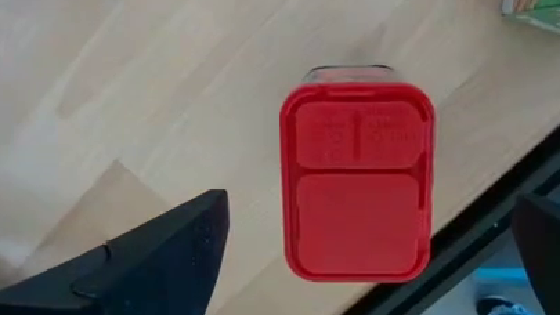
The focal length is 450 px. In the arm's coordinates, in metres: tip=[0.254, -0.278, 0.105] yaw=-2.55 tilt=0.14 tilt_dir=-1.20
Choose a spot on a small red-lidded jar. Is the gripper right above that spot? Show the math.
Small red-lidded jar: pixel (356, 115)
Going straight down, the gripper lands at: (358, 174)
Gap right in the image: about -0.001 m
Gap up in the image: about 0.019 m
Image right, in the arm's axes = (cos(yaw), sin(yaw)) = (cos(-2.55), sin(-2.55)) = (-0.830, -0.558)
Image up, in the arm's axes = (-sin(yaw), cos(yaw)) = (0.558, -0.830)
Move = gap right * image right + gap up * image up = -0.001 * (-0.830, -0.558) + 0.019 * (0.558, -0.830) = (0.011, -0.015) m
New position = tip + move = (0.254, -0.278) + (0.011, -0.015) = (0.265, -0.293) m
Length of the move = sqrt(0.011^2 + (-0.015)^2) = 0.019 m
Lined up (within 0.02 m)? 0.019 < 0.02, so yes
